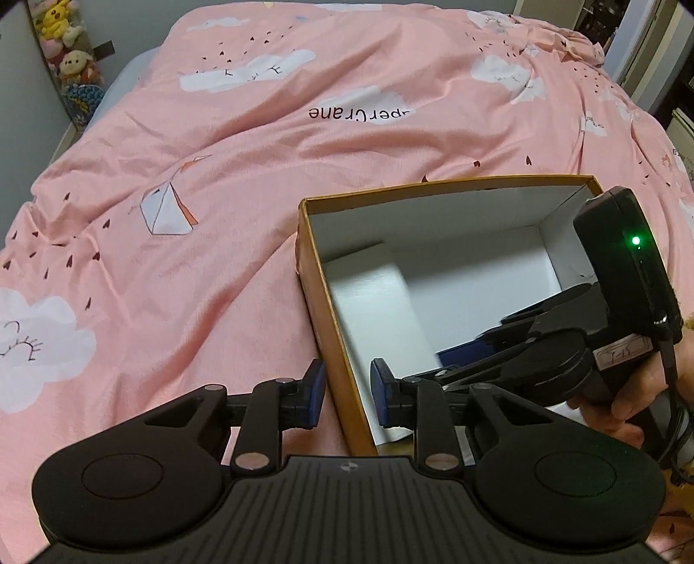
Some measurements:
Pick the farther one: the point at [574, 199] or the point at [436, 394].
the point at [574, 199]

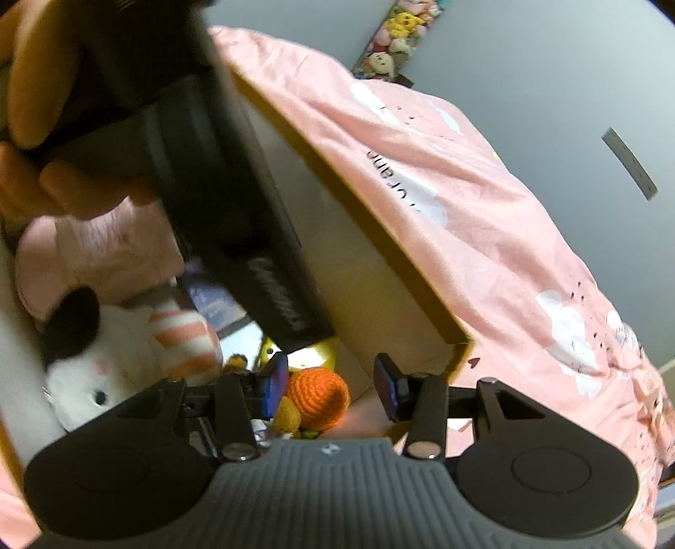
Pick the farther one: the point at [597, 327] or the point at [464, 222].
the point at [597, 327]

